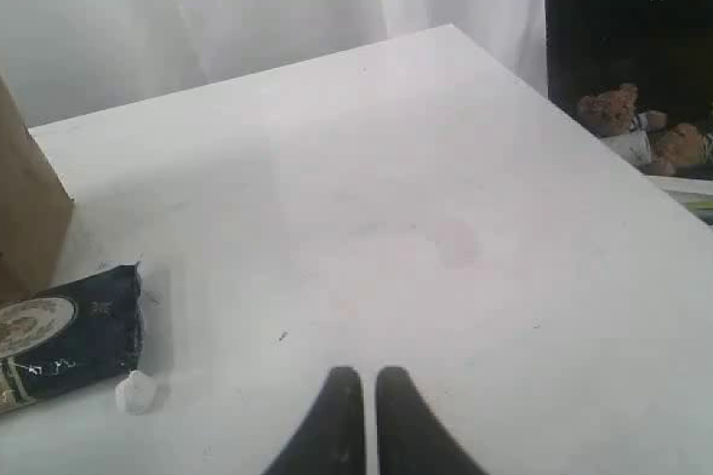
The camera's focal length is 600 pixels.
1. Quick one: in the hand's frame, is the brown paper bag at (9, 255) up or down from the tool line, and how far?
6.7 cm down.
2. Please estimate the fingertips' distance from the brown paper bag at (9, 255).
Approximately 36.8 cm.
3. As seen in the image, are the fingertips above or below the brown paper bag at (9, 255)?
Below.
